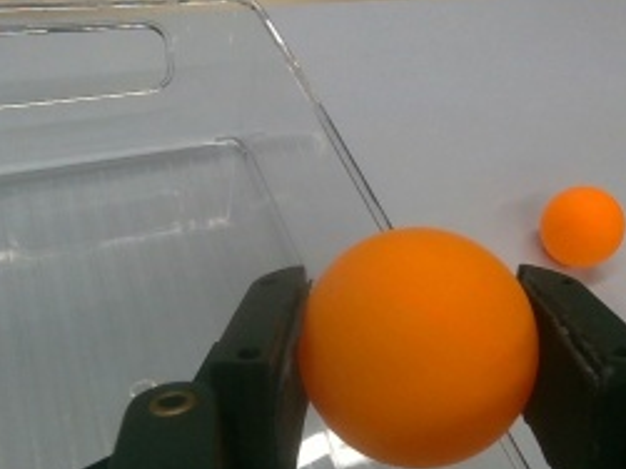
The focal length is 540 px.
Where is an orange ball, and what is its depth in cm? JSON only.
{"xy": [584, 220], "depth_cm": 25.5}
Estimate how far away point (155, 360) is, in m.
0.207
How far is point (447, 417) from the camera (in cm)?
7.7
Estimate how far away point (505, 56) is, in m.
0.381
